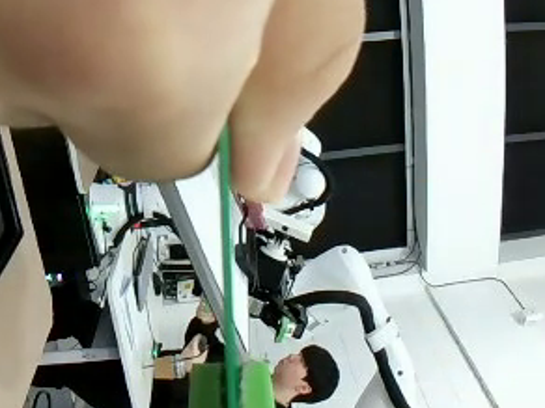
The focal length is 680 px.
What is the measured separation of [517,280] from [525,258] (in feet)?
1.086

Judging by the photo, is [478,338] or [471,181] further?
[471,181]

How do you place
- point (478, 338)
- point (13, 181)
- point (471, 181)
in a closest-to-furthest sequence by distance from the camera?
point (13, 181) → point (478, 338) → point (471, 181)

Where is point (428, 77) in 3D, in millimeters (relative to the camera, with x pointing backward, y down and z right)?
(-4637, -894, 1102)

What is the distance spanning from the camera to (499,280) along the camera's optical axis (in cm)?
523.6

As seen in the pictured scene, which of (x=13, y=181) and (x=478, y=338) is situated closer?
(x=13, y=181)

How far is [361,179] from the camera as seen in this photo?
5318mm

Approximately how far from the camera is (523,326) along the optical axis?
15.197ft

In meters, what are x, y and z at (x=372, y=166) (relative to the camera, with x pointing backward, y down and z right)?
(-5.273, -0.294, 0.785)

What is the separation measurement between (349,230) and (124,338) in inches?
143.18

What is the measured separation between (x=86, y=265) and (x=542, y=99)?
4204 mm

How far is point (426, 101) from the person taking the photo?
4.716 m

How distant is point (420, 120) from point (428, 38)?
639 mm

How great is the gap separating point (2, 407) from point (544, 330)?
176.82 inches

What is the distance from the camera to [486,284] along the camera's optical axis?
5.222 metres

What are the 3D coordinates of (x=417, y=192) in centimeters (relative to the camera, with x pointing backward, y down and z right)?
(-521.3, -9.0, 113.2)

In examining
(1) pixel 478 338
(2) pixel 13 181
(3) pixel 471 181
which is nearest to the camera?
(2) pixel 13 181

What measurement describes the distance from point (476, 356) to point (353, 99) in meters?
2.079

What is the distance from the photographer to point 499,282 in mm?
5199

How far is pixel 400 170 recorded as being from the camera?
17.387ft

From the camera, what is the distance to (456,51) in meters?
4.571

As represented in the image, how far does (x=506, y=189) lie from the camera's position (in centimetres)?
534.7
